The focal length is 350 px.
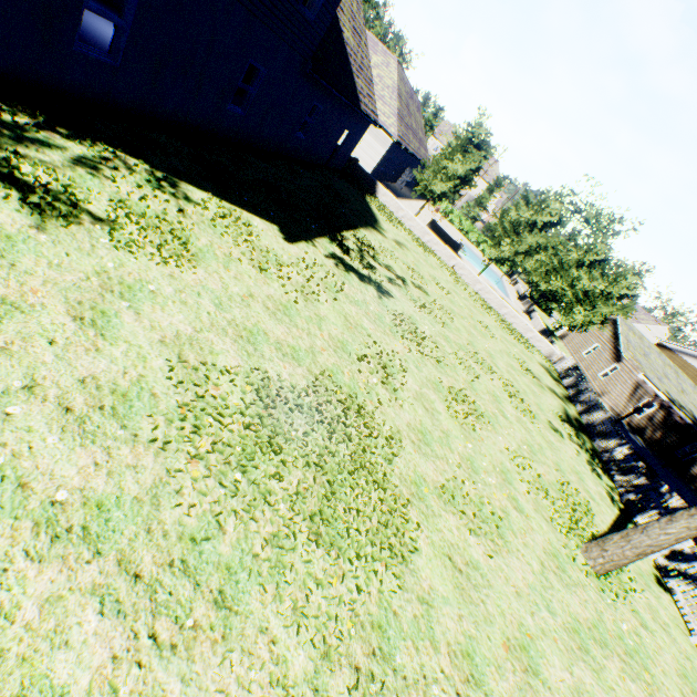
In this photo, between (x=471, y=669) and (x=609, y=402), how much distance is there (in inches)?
1194

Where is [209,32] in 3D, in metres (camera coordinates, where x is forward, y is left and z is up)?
(9.10, 3.56, 8.10)

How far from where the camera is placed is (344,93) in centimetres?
1627

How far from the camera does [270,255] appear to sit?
8.61 m

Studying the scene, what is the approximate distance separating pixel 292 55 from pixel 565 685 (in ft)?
56.9

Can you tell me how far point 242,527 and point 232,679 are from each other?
4.11 ft

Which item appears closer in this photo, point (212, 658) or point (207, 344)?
point (212, 658)

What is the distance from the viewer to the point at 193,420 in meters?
4.40

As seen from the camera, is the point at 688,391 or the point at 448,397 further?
the point at 688,391

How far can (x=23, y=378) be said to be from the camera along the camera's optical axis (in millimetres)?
3531

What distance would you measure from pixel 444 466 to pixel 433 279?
13.4m

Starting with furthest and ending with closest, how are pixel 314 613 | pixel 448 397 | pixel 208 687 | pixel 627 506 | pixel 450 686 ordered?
pixel 627 506
pixel 448 397
pixel 450 686
pixel 314 613
pixel 208 687

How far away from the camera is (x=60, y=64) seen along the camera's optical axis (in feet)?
23.2

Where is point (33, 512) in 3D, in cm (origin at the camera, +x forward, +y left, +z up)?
(292, 260, -136)

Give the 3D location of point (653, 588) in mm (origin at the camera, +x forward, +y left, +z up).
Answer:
(9979, -8612, -6762)

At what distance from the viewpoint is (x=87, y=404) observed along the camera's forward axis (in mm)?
3751

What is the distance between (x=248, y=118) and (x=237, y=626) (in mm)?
14510

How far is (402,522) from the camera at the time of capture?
17.8 ft

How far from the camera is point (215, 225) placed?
7895 millimetres

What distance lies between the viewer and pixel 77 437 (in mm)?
3487

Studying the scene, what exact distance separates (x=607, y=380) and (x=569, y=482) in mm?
22754

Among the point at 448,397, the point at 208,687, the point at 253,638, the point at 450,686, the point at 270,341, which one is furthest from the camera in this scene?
the point at 448,397

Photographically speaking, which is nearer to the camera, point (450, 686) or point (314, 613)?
point (314, 613)
